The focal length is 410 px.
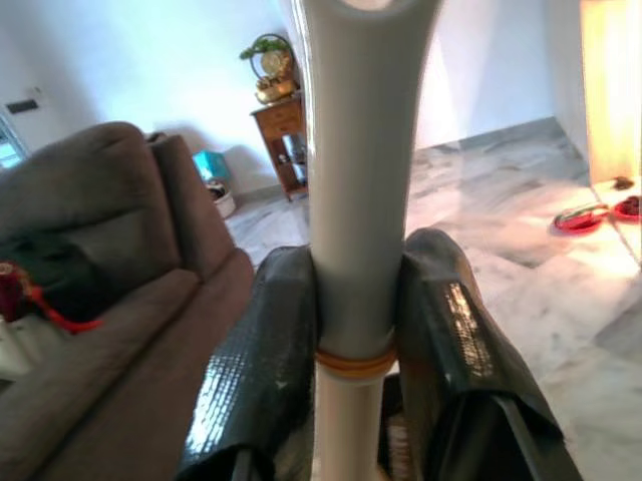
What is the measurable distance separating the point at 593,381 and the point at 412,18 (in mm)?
1144

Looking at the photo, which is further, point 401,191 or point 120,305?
point 120,305

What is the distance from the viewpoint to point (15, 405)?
2.579ft

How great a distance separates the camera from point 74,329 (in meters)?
0.85

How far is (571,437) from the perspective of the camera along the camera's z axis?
86.1 centimetres

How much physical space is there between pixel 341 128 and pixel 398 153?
0.01m

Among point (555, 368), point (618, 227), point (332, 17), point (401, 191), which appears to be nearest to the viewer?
point (332, 17)

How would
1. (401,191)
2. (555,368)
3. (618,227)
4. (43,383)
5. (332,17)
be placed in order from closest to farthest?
(332,17) → (401,191) → (43,383) → (555,368) → (618,227)

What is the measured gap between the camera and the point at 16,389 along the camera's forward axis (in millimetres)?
804

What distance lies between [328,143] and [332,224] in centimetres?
1.7

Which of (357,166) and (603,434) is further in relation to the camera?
(603,434)

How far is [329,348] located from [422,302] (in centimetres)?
3.2

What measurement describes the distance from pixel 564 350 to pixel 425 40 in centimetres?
121.2

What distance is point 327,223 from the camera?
0.273 feet

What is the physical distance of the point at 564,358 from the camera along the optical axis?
3.403 ft

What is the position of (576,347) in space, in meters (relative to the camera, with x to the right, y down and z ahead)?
(0.663, 0.282, 1.057)

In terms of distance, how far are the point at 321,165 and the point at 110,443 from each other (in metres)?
0.94

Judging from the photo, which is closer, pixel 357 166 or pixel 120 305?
pixel 357 166

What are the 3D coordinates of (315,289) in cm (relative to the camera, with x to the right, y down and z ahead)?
(-0.1, 1.1, 9.0)

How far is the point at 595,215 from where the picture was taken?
1459 millimetres

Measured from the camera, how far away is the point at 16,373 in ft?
3.04

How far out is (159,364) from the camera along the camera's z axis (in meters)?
0.89

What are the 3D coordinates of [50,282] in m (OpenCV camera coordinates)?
(-0.588, 0.093, 0.884)
